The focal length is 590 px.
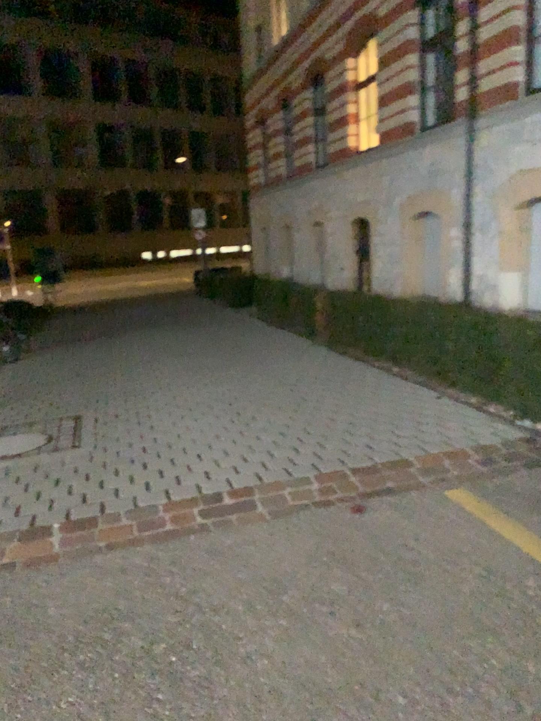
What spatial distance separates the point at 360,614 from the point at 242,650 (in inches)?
20.2

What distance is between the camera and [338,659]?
2182 mm

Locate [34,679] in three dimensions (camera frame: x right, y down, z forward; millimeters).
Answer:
(-885, 1226, 2213)

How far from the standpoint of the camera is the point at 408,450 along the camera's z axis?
4.11 metres

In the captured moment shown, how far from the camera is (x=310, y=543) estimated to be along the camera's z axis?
9.96 ft

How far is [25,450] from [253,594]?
284 cm

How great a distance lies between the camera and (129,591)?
8.98 feet

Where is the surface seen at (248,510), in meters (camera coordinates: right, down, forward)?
(-0.13, 0.93, 3.50)

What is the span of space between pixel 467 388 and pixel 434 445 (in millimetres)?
1033

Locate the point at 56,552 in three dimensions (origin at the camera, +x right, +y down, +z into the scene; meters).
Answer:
(-1.14, 1.07, 3.17)

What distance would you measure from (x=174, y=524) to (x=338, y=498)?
98cm

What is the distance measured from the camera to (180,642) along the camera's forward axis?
234cm

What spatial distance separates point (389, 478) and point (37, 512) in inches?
86.8

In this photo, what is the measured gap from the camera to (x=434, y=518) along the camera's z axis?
3.20 metres

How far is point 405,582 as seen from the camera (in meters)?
2.62

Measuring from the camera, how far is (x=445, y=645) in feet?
7.25

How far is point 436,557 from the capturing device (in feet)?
9.21
